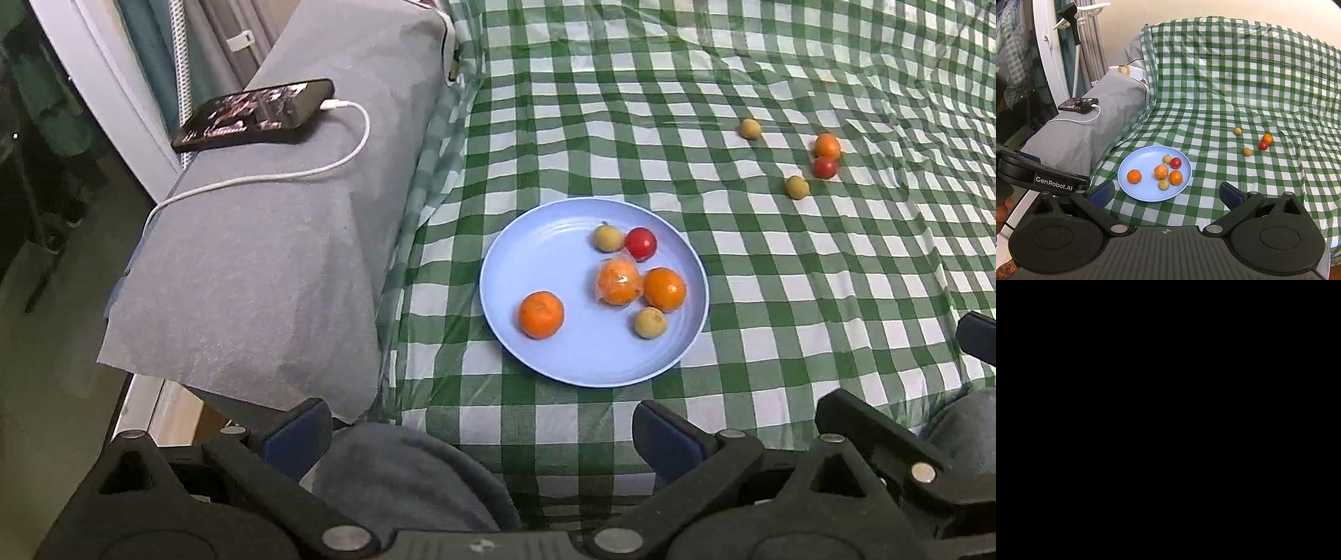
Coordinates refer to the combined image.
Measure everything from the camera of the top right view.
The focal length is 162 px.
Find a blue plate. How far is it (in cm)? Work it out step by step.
Location: (1134, 159)
Edge pixels: (1119, 185), (1189, 162)
Size in the image = √((1189 - 1119)² + (185 - 162)²) = 74 px
Physical size ≈ 19.7 cm
Distance from the camera = focal length · physical size / size in the image = 162 · 19.7 / 74 = 43.1 cm
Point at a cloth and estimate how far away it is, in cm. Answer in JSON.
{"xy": [1255, 165], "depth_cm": 43.0}
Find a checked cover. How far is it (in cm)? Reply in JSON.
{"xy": [1233, 90], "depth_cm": 67.8}
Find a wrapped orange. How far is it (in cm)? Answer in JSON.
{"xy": [1161, 171], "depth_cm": 40.4}
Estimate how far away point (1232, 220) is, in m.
0.062
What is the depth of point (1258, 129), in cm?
55.9
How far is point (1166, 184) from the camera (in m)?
0.389
